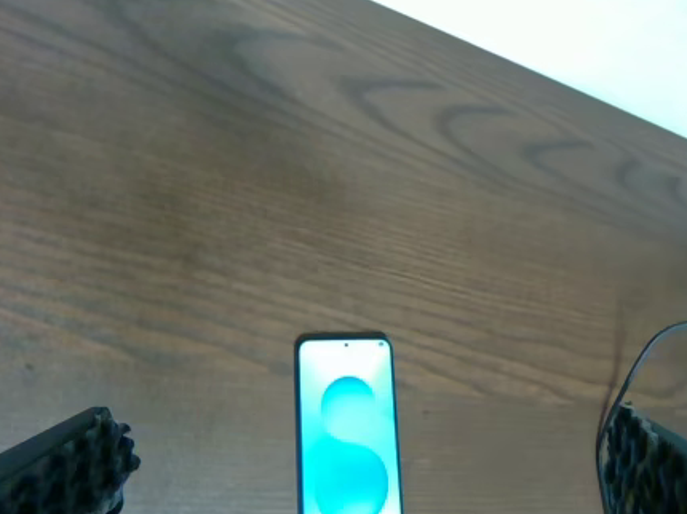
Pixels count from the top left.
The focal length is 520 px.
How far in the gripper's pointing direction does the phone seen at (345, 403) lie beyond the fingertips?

8.5 in

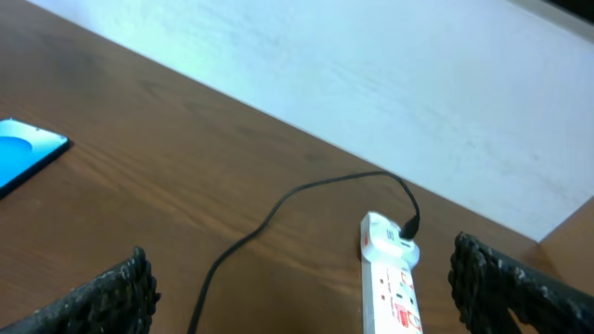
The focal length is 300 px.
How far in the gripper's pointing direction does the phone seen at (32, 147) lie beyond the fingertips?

9.3 in

